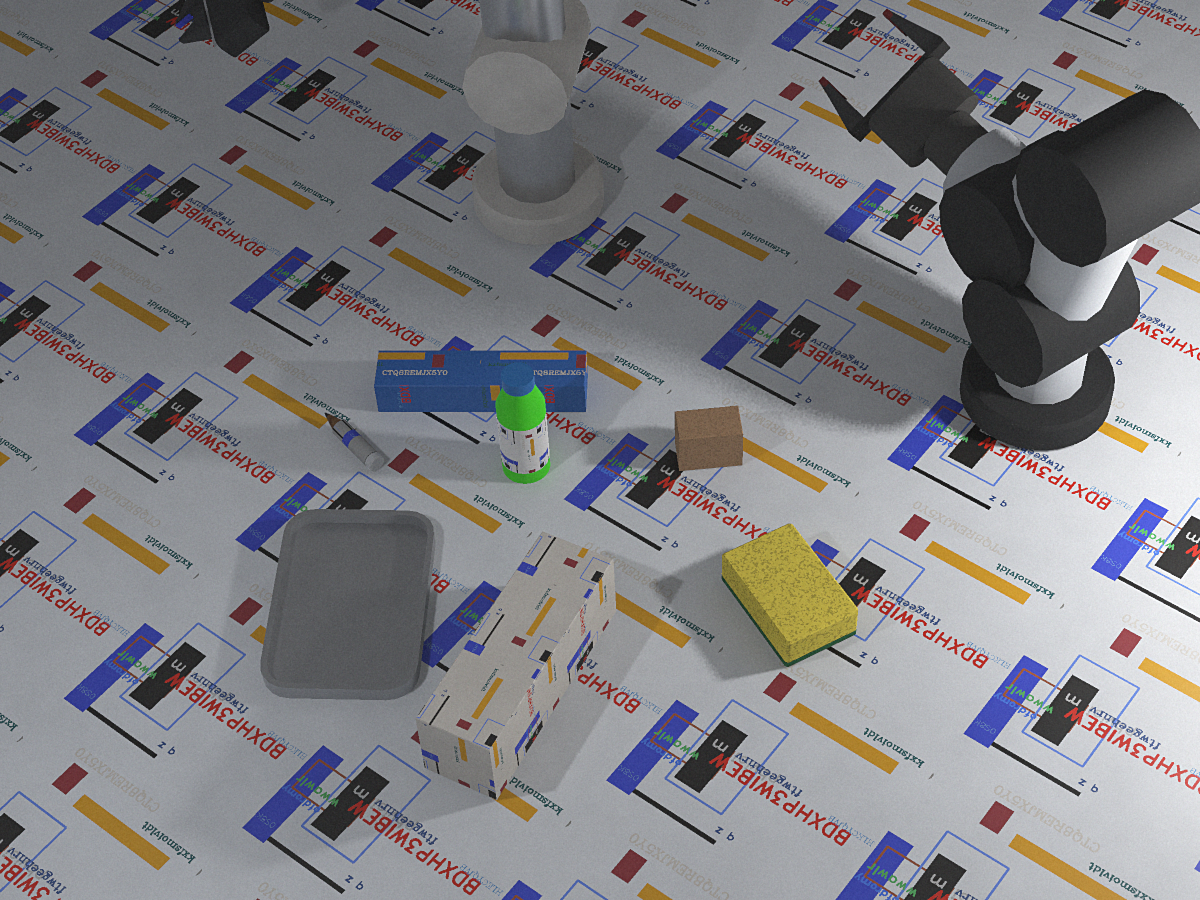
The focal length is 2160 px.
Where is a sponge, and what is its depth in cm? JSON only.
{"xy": [789, 594], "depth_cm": 189.8}
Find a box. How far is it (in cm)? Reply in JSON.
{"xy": [708, 438], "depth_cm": 200.7}
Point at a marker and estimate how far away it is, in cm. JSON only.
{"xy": [355, 443], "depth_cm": 205.5}
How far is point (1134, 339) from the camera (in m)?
2.13
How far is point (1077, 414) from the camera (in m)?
2.02
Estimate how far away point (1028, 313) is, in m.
1.92
